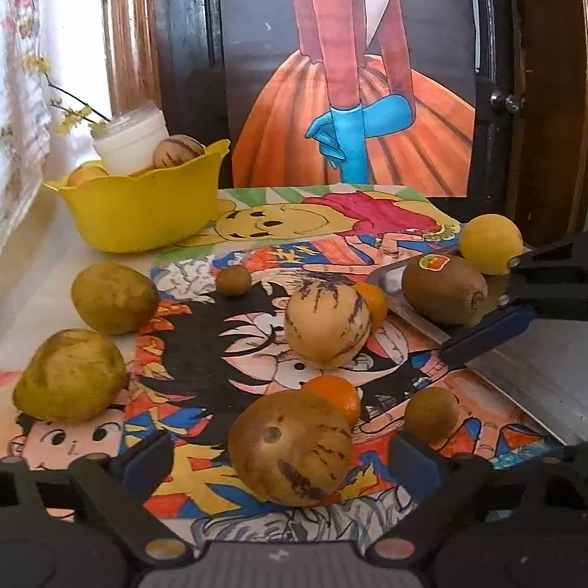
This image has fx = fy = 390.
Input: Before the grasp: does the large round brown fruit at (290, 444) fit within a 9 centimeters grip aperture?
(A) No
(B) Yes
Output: (B) Yes
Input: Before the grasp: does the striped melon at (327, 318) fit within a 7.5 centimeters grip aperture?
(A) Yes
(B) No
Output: (A) Yes
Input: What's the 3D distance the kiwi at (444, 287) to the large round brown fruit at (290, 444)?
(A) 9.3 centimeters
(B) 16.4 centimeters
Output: (B) 16.4 centimeters
